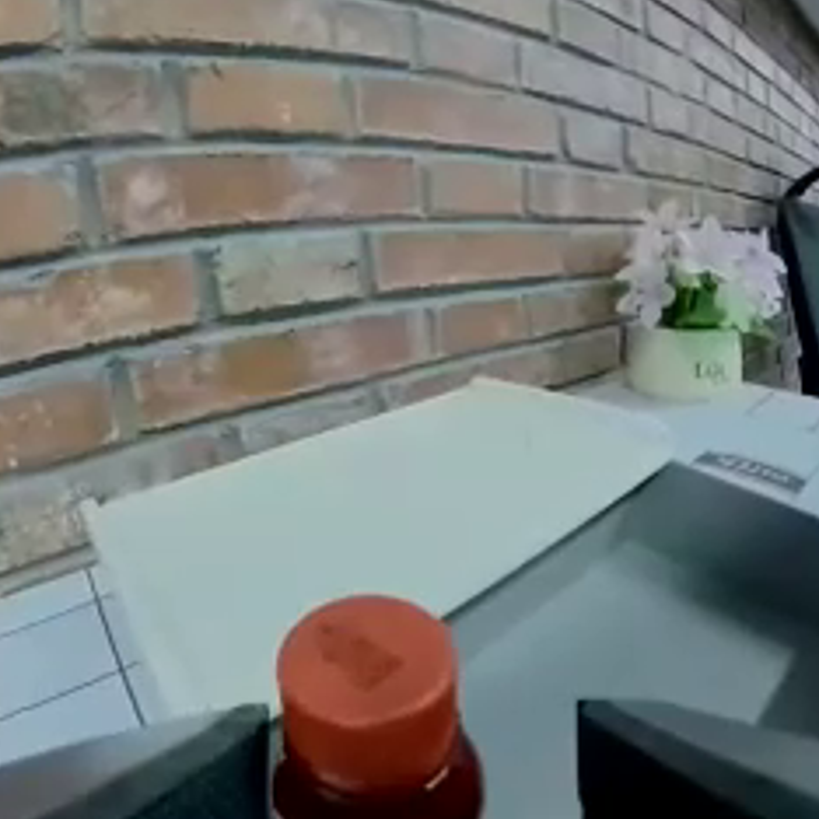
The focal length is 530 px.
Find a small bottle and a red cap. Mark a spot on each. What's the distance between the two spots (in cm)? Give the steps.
Small bottle: pixel (376, 789), depth ≈ 7.6 cm
Red cap: pixel (365, 666), depth ≈ 7.9 cm
Difference in the image plane ≈ 2.0 cm
Depth difference = 7.9 - 7.6 = 0.3 cm
Total distance = √(difference in the image plane² + depth difference²) = √(2.0² + 0.3²) = 2.0 cm
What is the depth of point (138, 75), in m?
0.251
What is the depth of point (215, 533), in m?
0.186
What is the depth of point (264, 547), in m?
0.179
